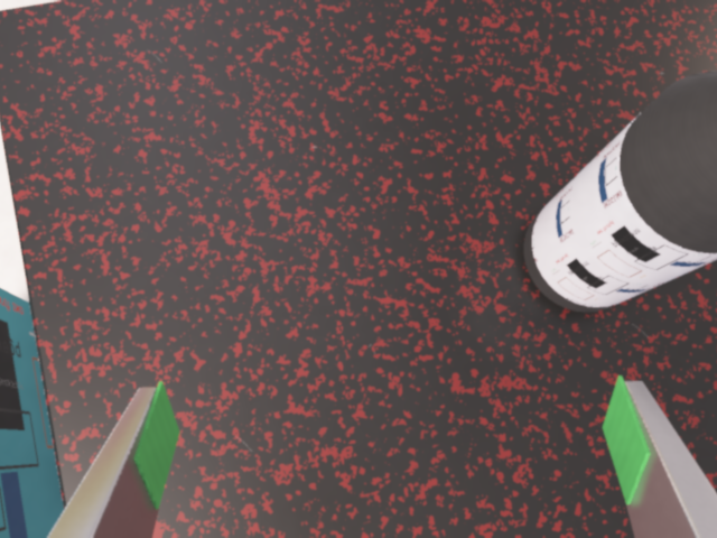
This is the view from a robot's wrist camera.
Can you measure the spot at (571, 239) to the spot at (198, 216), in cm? 20.1 cm
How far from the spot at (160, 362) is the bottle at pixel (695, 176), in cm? 26.7 cm
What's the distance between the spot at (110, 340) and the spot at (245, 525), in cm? 11.9 cm
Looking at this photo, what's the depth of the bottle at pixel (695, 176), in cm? 23.5 cm
